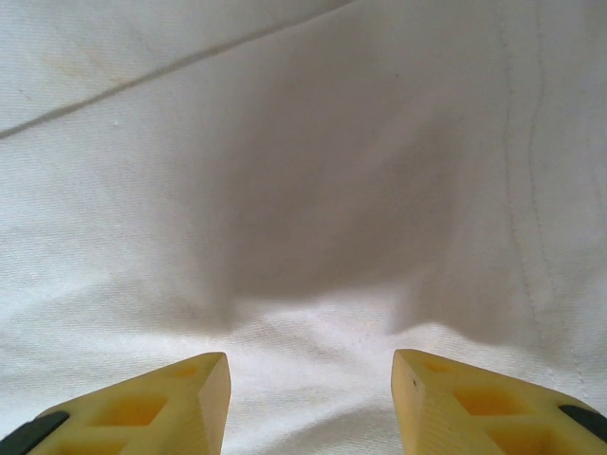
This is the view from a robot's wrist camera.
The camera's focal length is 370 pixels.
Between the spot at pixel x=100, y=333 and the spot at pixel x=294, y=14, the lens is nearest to the spot at pixel x=294, y=14.
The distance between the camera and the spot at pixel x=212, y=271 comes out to one hundred four millimetres.
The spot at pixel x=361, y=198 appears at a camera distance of ninety-five millimetres.
